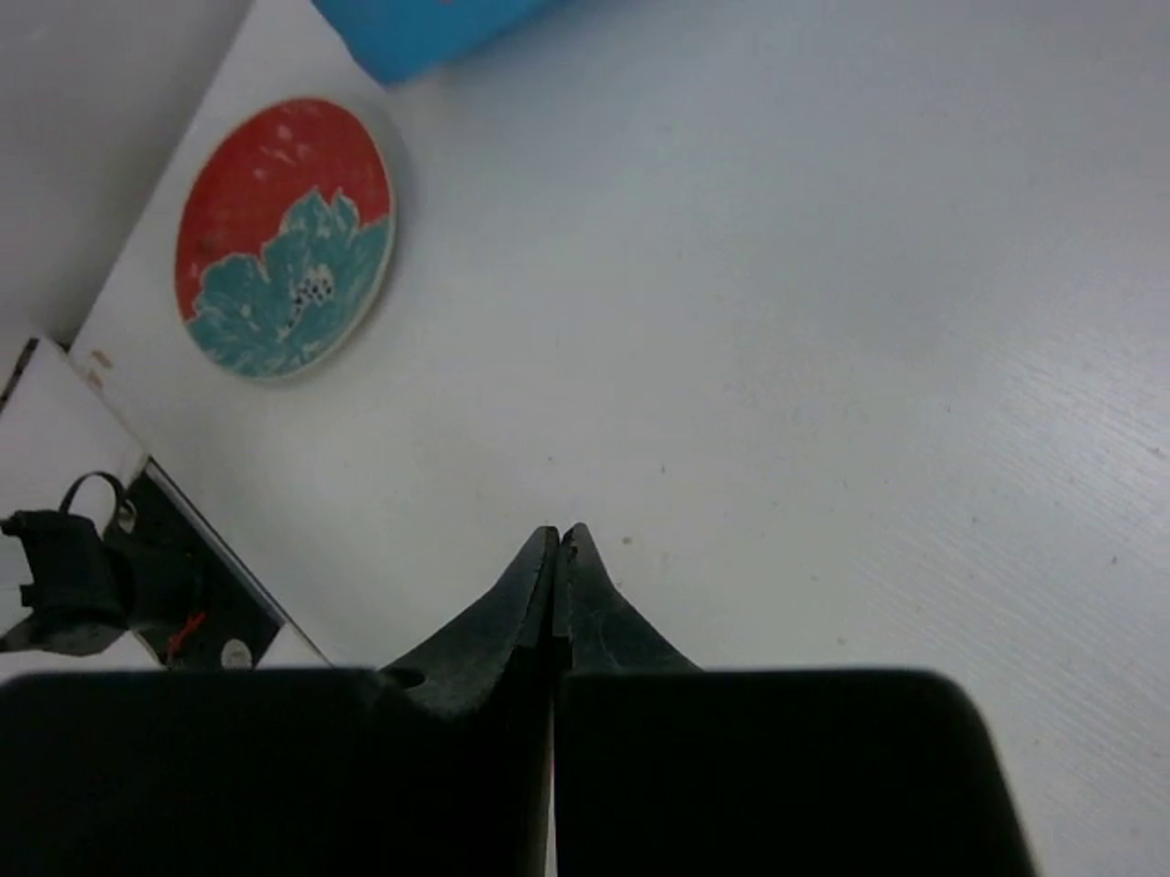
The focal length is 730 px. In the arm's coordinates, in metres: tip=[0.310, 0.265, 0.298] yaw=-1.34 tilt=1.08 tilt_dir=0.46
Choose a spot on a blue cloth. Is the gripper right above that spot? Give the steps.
Blue cloth: pixel (395, 37)
Where the gripper would land: (774, 551)
Gap right in the image ≈ -0.188 m
Gap up in the image ≈ 0.302 m
Image right, in the arm's axes = (cos(yaw), sin(yaw)) = (cos(-1.34), sin(-1.34)) = (0.229, -0.973)
Image up, in the arm's axes = (-sin(yaw), cos(yaw)) = (0.973, 0.229)
Move = gap right · image right + gap up · image up = -0.188 · (0.229, -0.973) + 0.302 · (0.973, 0.229) = (0.251, 0.252) m
Goal = tip + move = (0.310, 0.265) + (0.251, 0.252) = (0.561, 0.517) m
Length of the move = √(0.251² + 0.252²) = 0.356 m
Lined up (within 0.02 m)? 0.356 ≥ 0.02, so no
